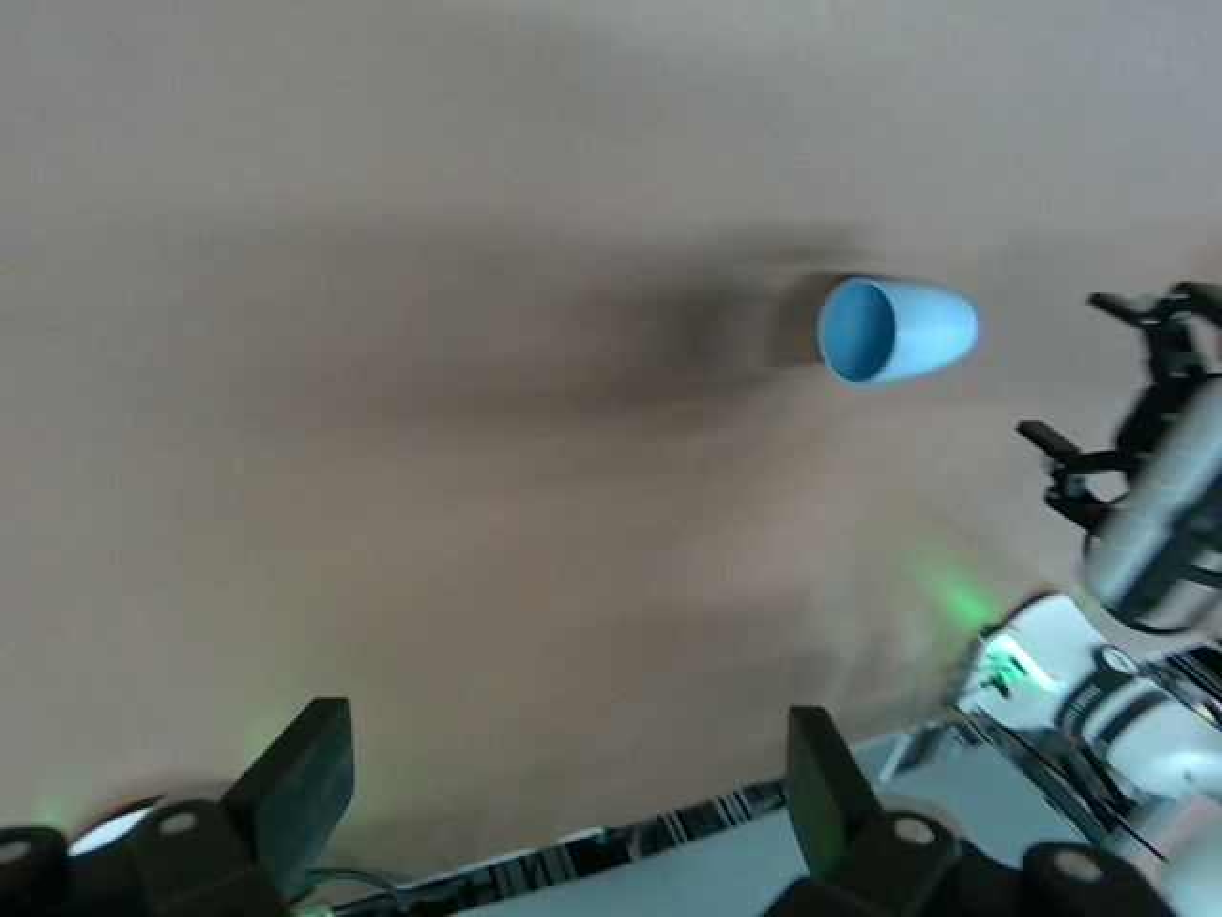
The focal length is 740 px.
Please work out how wide the cup at x=884, y=329 is. 7.0cm
How far back from the lens is the cup at x=884, y=329? 55.4cm
